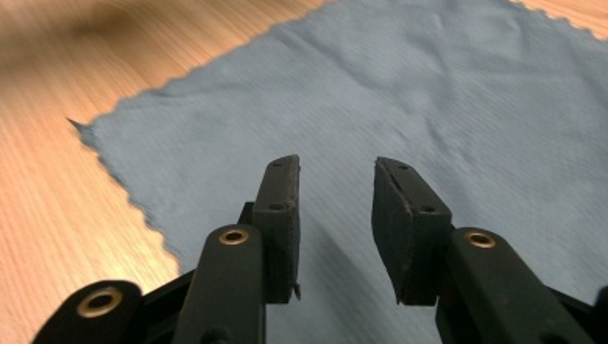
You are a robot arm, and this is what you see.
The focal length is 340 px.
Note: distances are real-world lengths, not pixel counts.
Input: Please give distance of point [388, 316] from point [576, 237]. Tell me briefly.
Output: Looks like 8 centimetres.
Input: Length of the straight line joining point [11, 290] and the cloth located at [370, 87]? Tell me briefly.
Output: My estimate is 17 centimetres.
